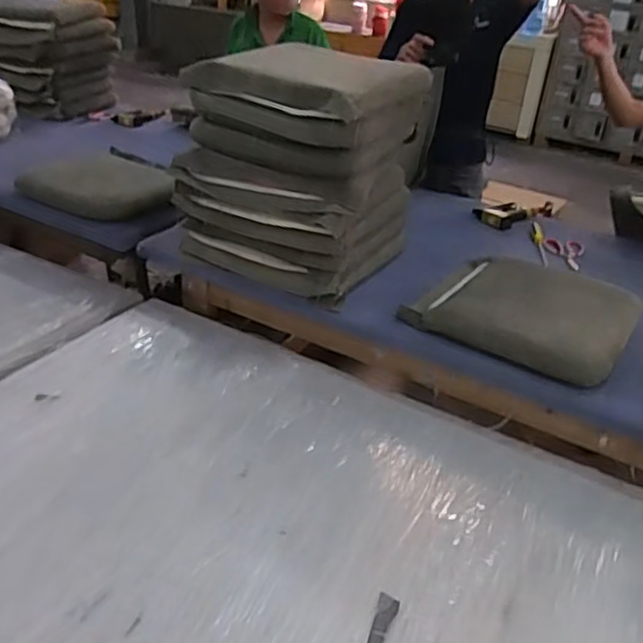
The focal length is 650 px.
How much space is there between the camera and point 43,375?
56.43 inches

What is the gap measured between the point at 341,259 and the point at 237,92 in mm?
430

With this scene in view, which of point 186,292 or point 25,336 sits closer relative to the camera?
point 25,336

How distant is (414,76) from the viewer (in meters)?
1.46

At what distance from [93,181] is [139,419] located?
82.3cm

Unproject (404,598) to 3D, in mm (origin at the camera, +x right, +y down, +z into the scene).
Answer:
(128, 430, 1023)

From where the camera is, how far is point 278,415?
4.548 ft

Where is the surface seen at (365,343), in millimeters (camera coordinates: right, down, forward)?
(105, 52, 1555)

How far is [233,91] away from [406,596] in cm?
106.7

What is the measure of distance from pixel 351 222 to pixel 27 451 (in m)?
0.80

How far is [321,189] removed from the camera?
1.43 metres

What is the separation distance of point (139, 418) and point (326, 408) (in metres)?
0.39

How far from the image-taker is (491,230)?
1961 millimetres

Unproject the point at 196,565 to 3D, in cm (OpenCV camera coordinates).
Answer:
(-19.8, 38.7, 104.6)

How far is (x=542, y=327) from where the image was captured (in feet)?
4.29

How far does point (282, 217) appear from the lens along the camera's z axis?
4.924 feet

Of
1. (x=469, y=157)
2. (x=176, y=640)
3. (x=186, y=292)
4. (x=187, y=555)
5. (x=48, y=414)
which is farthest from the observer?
(x=469, y=157)

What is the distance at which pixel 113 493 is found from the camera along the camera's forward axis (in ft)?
3.81

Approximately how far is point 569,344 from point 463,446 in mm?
297

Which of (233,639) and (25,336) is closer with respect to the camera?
(233,639)

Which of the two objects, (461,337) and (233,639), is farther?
(461,337)

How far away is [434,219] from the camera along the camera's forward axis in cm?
200.5

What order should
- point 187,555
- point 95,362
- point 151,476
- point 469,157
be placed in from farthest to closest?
point 469,157
point 95,362
point 151,476
point 187,555
